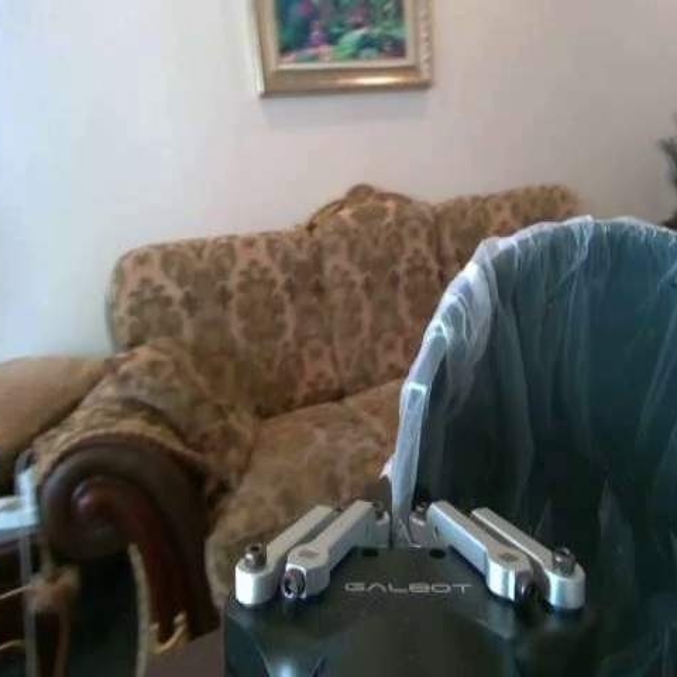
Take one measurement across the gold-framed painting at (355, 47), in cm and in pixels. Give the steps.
Actual size ≈ 78.9 cm
Edges: (255, 47), (430, 47)
Size in the image = 430 - 255 = 175 px
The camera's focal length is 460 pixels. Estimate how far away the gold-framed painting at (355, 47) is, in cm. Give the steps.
Distance from the camera = focal length · actual size / size in the image = 460 · 78.9 / 175 = 207.4 cm
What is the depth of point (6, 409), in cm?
126.9
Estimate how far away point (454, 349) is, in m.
0.24
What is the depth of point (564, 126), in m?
2.43
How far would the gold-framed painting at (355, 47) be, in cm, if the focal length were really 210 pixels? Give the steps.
Distance from the camera = focal length · actual size / size in the image = 210 · 78.9 / 175 = 94.7 cm
